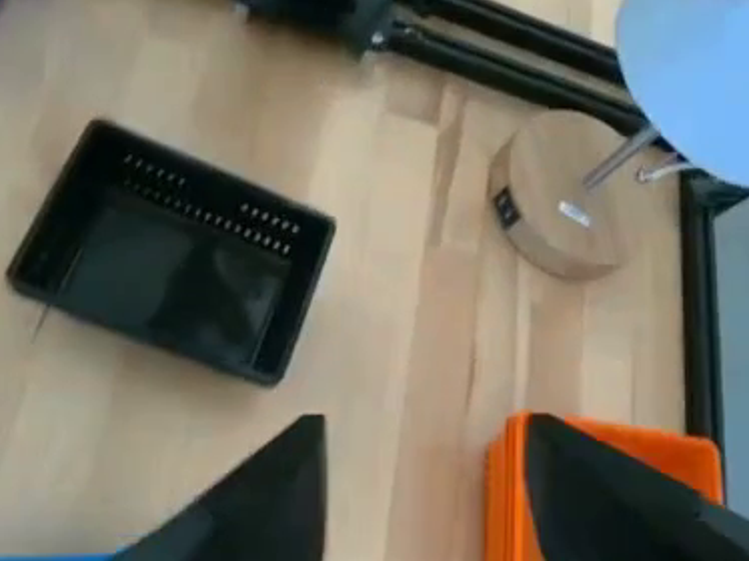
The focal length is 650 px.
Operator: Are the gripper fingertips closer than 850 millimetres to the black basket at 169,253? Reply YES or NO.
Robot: YES
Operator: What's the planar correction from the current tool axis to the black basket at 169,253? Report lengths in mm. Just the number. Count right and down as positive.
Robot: -149, 44
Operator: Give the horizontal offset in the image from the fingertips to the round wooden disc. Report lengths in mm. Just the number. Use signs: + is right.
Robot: 137
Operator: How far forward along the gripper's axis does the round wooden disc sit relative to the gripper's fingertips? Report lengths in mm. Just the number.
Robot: 414
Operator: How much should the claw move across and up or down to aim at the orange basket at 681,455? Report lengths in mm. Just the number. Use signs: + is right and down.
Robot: 207, 184
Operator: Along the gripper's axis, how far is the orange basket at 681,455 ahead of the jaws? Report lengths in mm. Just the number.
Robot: 301
